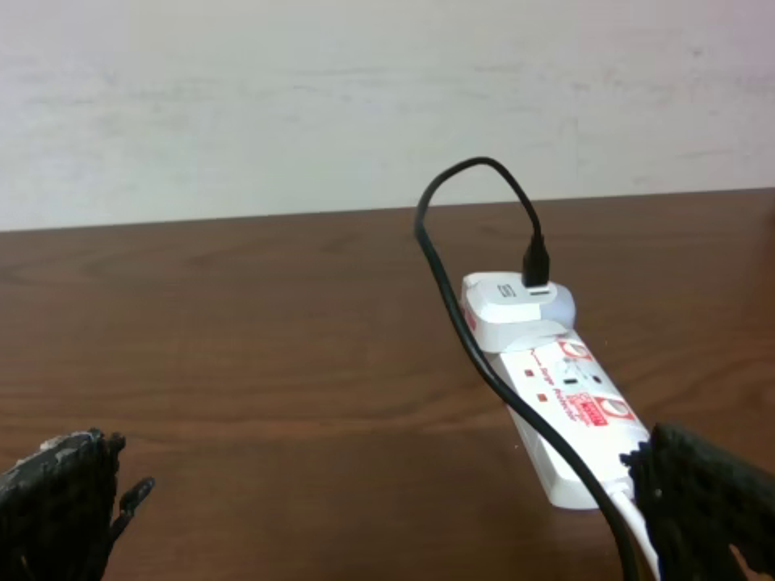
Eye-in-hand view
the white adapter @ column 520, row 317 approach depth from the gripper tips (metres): 0.228
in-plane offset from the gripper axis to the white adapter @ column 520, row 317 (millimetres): right: 97, down: 85
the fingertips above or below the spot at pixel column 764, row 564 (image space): above
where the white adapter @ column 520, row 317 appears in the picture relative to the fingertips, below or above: above
